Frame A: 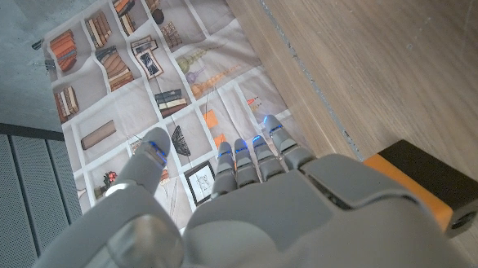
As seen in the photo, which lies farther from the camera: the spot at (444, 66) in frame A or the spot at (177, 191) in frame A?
The spot at (177, 191) in frame A is the more distant one.

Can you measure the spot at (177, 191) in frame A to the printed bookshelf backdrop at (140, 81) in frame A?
About 43.1 cm.

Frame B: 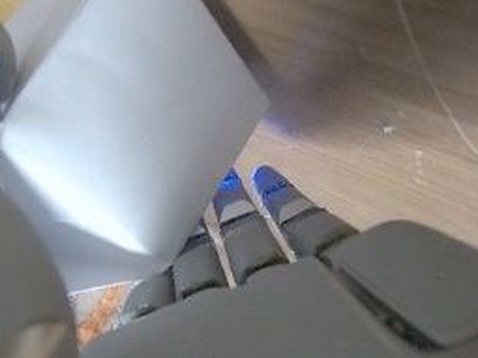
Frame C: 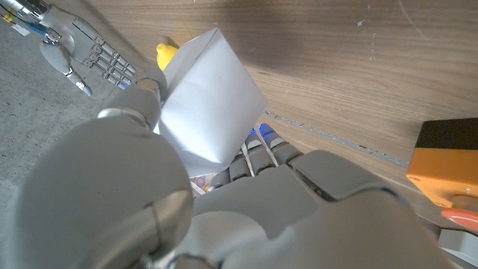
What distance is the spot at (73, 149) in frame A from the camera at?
The depth is 73.2 cm.

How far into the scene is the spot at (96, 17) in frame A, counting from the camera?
That's 86.7 cm.

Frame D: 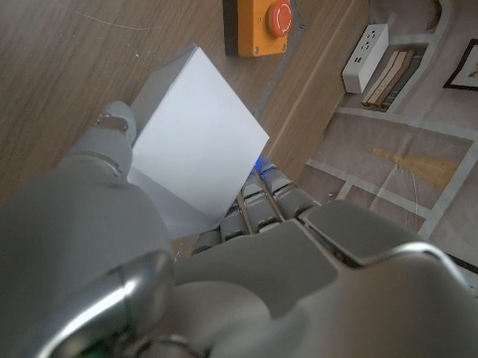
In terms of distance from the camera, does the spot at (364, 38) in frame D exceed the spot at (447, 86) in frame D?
Yes

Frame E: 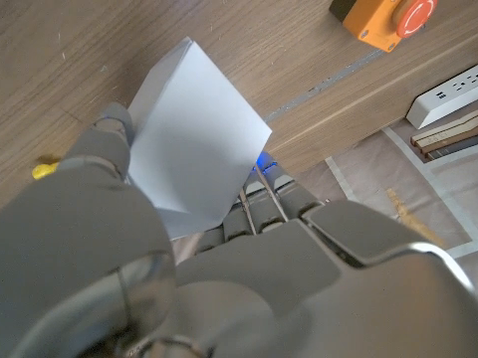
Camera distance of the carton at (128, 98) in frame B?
That's 11.9 cm.

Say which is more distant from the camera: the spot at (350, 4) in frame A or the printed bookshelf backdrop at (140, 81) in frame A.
The printed bookshelf backdrop at (140, 81) in frame A lies farther out.

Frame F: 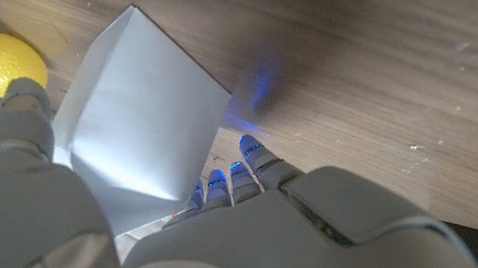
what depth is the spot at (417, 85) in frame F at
Depth: 11.4 cm.

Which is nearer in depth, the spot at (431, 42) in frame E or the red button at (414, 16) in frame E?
That's the red button at (414, 16) in frame E.

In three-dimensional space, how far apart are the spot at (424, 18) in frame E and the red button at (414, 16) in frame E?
Just about 1.7 cm.

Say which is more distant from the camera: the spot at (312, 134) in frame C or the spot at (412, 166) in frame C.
The spot at (312, 134) in frame C, I'd say.

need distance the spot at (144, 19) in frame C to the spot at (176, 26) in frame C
roughly 9.5 cm

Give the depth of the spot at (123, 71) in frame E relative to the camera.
25.3 cm or so.

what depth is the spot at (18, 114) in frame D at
Looks like 21.4 cm.

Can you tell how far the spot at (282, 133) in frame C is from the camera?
Roughly 45.7 cm from the viewpoint.

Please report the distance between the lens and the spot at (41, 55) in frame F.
About 25.6 cm.

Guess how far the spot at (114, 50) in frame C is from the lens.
Depth: 46.2 cm.

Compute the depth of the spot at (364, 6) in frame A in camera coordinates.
Depth: 17.7 cm.

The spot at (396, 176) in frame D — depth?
About 48.9 cm.

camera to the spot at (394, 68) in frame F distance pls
11.0 cm from the camera.

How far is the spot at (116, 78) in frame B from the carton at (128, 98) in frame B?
Estimated: 0.6 cm.

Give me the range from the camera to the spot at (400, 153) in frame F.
I'd say 16.7 cm.

